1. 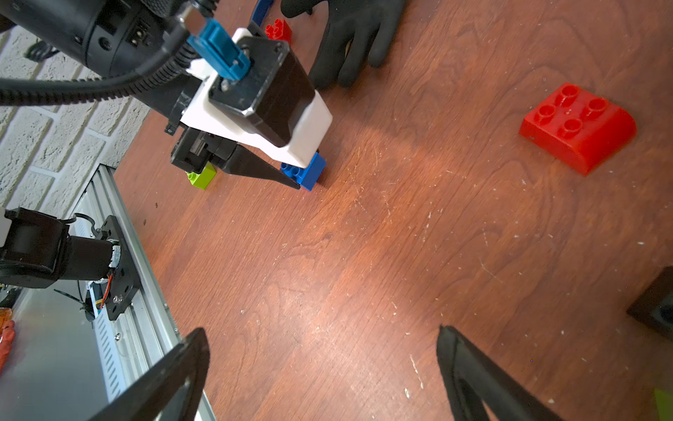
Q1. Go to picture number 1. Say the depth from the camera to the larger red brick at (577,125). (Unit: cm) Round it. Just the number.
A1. 15

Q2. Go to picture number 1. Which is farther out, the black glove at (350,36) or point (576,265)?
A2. black glove at (350,36)

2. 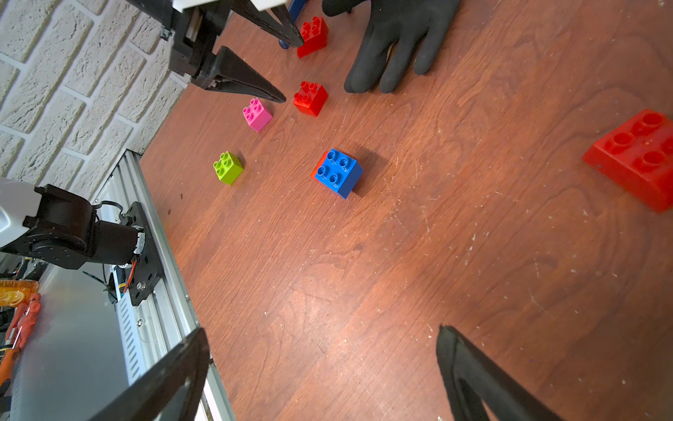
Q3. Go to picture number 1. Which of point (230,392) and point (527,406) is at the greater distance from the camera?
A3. point (230,392)

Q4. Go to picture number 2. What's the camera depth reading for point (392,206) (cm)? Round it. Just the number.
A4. 22

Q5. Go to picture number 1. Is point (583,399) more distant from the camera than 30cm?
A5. no

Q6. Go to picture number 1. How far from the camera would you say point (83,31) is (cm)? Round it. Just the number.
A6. 13

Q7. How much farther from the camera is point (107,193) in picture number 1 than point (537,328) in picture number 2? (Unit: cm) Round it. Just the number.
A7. 37

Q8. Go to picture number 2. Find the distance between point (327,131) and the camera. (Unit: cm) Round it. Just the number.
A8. 28

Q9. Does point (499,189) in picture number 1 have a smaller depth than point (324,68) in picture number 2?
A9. yes

